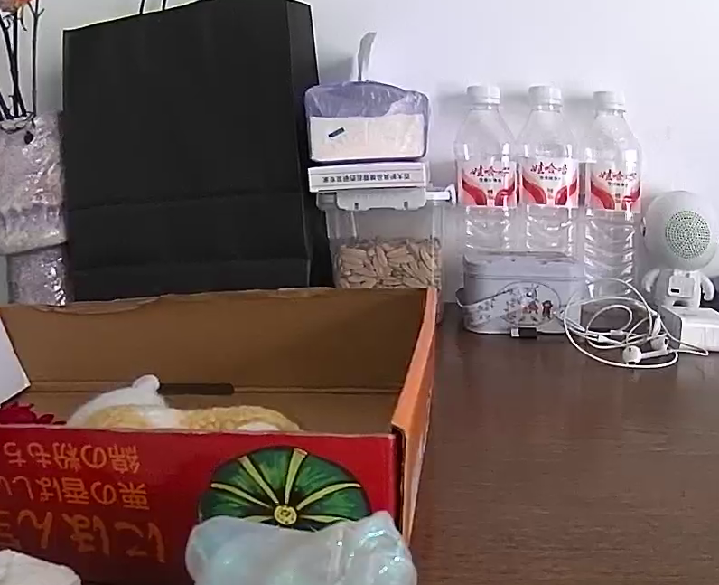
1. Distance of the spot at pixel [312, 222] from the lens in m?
Maybe 0.625 meters.
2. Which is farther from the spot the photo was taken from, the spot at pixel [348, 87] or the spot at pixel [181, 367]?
That's the spot at pixel [348, 87].
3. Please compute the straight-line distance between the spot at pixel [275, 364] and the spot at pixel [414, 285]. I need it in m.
Estimated: 0.203 meters.
